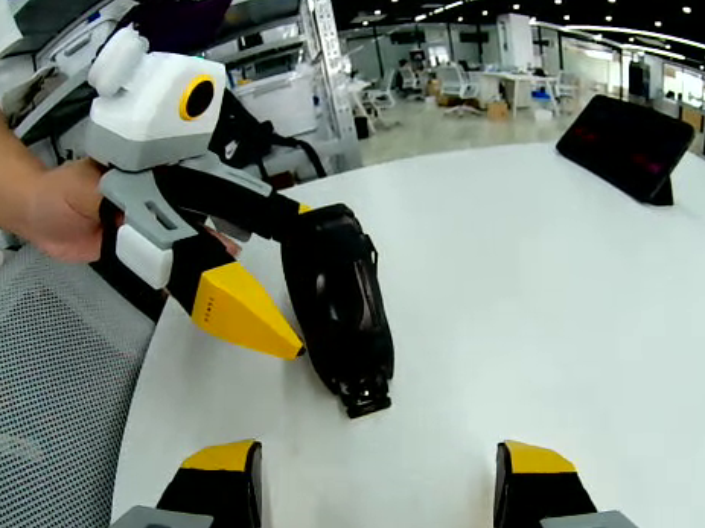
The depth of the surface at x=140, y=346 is 254 mm.
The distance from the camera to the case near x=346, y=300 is 155 mm.
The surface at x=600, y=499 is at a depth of 87 mm.
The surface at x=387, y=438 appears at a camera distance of 149 mm.
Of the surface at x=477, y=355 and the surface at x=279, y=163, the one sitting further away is the surface at x=279, y=163.
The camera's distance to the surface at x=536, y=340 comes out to 179 mm.
